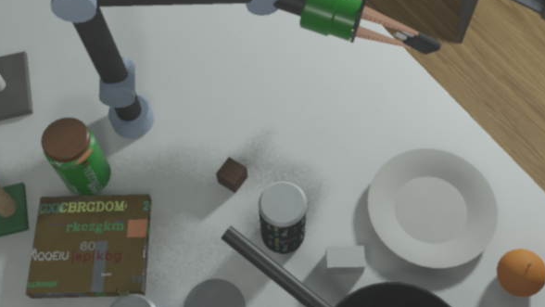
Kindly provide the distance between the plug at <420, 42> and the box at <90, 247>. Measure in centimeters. 56.2 cm or so.
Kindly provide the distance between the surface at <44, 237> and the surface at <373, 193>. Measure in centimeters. 49.4 cm or so.
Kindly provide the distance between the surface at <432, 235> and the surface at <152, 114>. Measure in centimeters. 47.9 cm or so.
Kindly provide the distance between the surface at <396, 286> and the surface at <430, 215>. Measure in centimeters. 18.9 cm or so.
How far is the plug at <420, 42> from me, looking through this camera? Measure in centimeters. I'd say 95.4 cm.
